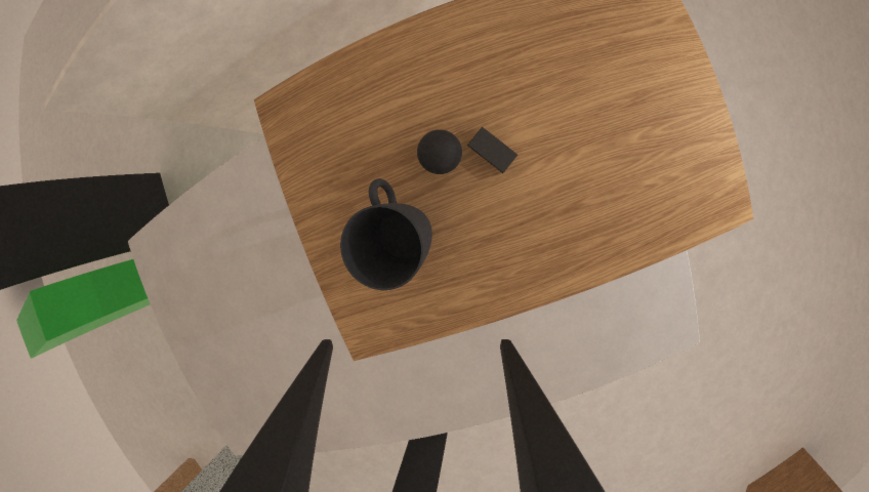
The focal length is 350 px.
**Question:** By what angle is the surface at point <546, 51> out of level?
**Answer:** approx. 0 degrees

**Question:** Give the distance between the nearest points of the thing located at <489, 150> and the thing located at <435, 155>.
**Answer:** approx. 0.9 cm

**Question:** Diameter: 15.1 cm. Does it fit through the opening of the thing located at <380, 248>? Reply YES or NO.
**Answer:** NO

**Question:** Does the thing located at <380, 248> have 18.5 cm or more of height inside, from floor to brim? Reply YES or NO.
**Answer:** NO

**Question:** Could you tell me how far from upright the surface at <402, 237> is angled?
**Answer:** approx. 90 degrees

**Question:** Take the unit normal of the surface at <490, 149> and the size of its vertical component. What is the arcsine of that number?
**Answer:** approx. 90 degrees

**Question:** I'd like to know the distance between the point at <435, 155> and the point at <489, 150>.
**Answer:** approx. 7.6 cm

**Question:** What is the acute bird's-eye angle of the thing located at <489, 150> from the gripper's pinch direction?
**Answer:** approx. 38 degrees

